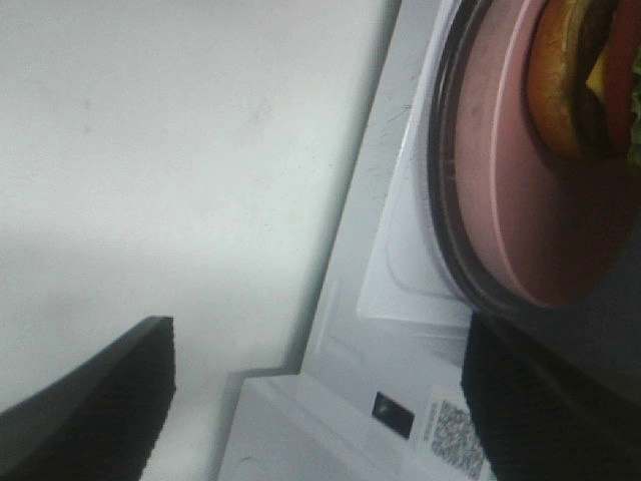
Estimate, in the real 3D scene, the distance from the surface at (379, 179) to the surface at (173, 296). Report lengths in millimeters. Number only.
114
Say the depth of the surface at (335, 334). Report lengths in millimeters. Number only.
248
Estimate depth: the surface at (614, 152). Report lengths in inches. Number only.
11.0
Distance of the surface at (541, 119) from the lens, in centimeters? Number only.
27.5
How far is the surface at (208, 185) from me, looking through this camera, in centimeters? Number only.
23.7
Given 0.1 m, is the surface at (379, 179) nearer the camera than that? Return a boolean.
False
